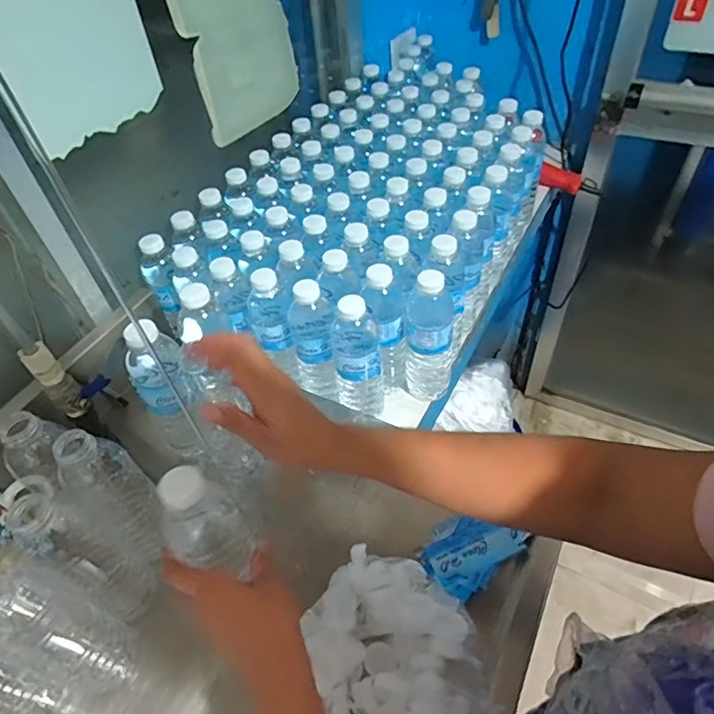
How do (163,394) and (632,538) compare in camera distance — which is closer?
(632,538)

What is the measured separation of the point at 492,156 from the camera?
0.841 meters

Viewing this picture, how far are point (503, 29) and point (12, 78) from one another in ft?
3.005

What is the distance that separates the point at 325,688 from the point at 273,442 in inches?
9.34

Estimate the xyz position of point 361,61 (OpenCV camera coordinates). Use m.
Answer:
(0.010, -0.612, 1.055)

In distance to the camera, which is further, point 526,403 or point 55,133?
point 526,403

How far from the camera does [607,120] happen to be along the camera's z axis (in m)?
1.018

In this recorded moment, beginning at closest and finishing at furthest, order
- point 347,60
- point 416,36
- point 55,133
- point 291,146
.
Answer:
point 55,133 < point 291,146 < point 347,60 < point 416,36

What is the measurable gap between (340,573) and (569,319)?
63.01 inches

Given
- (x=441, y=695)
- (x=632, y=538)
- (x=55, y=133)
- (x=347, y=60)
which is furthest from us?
(x=347, y=60)

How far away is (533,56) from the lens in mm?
1068

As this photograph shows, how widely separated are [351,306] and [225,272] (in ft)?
0.618

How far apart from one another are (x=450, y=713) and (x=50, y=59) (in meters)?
0.836

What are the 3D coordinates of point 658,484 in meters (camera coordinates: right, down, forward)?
(0.206, 0.087, 0.348)

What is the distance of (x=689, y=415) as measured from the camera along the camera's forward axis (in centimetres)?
177.7

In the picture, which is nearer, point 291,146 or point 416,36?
point 291,146

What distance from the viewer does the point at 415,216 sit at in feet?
2.229

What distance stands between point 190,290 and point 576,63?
2.996 feet

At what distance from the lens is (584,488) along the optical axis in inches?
14.68

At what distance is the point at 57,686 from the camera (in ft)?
1.595

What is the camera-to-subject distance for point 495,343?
1685mm

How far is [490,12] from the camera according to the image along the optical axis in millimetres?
1056

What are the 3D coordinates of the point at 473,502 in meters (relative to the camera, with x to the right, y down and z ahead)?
(0.094, 0.117, 0.412)
